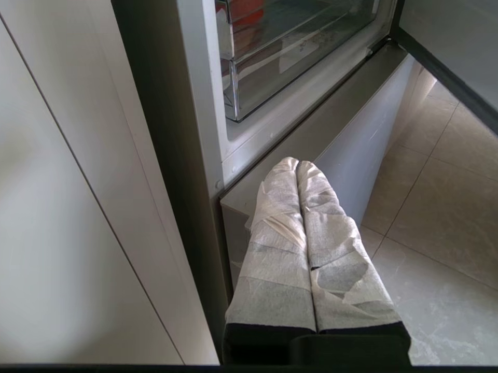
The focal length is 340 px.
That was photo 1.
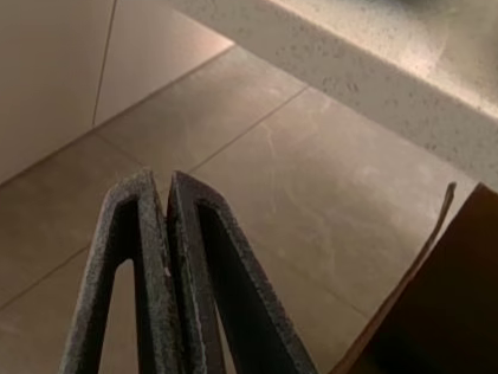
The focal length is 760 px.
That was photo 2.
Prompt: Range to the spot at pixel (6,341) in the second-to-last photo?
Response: About 25.9 cm.

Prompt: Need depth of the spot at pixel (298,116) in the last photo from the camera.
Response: It's about 191.1 cm away.

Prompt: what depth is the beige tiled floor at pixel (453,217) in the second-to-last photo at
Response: 132.9 cm from the camera.

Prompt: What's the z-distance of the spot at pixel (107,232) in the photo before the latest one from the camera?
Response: Its depth is about 29.6 cm.

